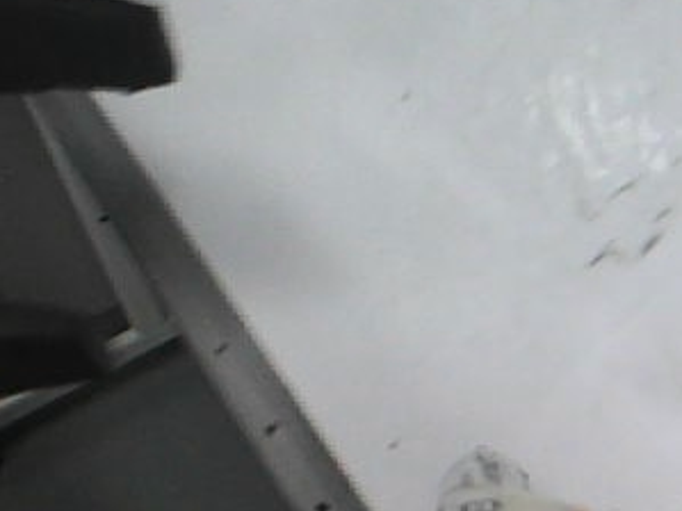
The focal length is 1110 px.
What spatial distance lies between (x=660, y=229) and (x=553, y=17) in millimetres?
64

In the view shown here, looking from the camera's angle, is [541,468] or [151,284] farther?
[151,284]

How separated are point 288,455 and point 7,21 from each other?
141 mm

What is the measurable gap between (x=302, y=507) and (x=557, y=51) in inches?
5.46

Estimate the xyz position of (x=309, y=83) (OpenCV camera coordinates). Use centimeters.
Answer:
(-0.9, -5.0, 33.6)

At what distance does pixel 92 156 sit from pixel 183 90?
0.149 ft

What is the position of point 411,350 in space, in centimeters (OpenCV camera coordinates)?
(1.8, 2.5, 29.3)

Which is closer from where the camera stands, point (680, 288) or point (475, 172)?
point (680, 288)

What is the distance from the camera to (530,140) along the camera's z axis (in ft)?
0.903

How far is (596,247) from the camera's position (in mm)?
258

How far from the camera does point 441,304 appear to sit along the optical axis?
288mm

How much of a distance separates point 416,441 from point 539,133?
0.085 meters

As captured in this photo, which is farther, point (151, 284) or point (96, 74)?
point (151, 284)

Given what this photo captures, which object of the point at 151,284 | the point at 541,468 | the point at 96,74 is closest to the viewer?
the point at 96,74

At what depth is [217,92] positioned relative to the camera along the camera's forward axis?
14.38 inches

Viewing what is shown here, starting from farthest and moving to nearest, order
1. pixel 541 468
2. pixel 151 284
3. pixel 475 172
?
pixel 151 284, pixel 475 172, pixel 541 468

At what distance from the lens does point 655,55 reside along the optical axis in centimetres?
25.4

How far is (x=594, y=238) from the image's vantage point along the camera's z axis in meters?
0.259

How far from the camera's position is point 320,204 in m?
0.325

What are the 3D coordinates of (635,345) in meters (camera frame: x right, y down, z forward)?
(0.067, 0.020, 0.247)

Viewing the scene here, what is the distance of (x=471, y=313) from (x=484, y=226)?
22 millimetres

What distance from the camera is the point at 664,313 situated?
0.243 meters

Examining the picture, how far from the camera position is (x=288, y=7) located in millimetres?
347
